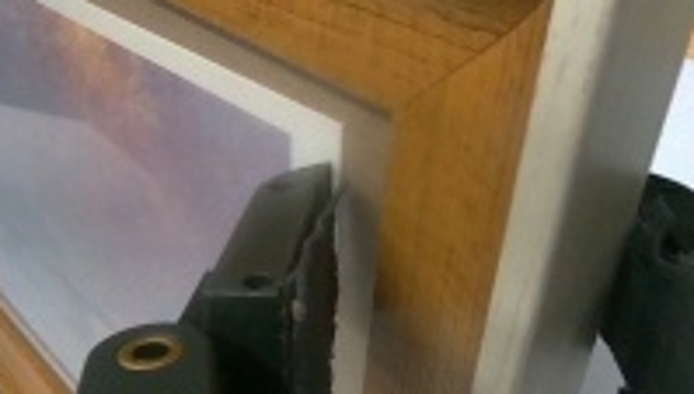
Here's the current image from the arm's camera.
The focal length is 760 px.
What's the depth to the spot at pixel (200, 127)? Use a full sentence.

From the viewpoint of this photo, the spot at pixel (200, 127) is 4.7 inches away.

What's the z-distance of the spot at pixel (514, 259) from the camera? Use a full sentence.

The estimated depth of the spot at pixel (514, 259) from the camera is 3.0 inches.

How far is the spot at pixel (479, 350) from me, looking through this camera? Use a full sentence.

The spot at pixel (479, 350) sits 3.3 inches from the camera.

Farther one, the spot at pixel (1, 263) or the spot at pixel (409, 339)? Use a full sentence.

Depth comparison of the spot at pixel (1, 263) and the spot at pixel (409, 339): the farther is the spot at pixel (1, 263).

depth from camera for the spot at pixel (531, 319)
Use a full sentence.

Seen from the camera, the spot at pixel (531, 319) lies at a depth of 3.1 inches.

